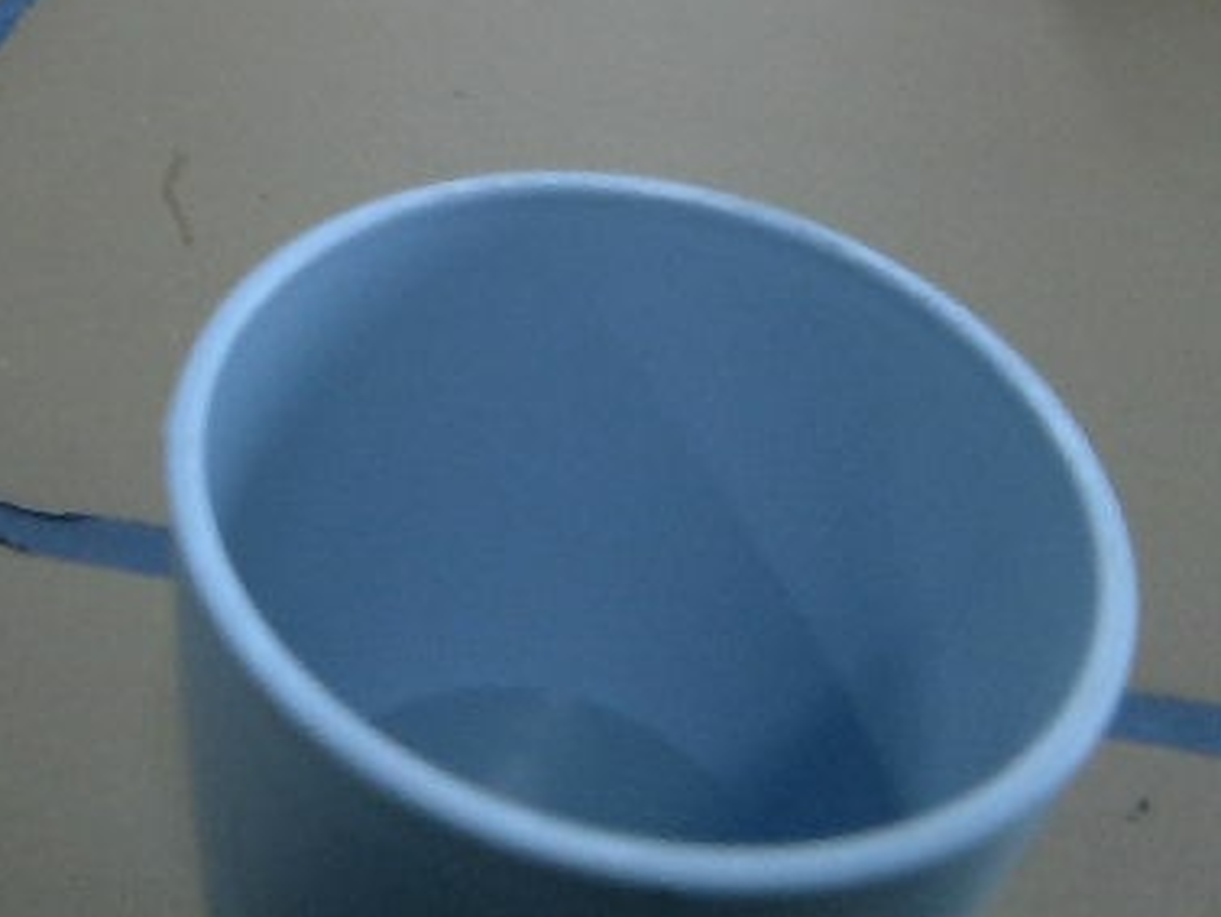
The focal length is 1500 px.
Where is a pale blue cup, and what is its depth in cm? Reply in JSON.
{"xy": [565, 422], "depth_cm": 16.9}
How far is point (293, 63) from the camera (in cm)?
37.1
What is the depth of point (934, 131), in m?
0.379
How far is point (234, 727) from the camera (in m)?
0.111
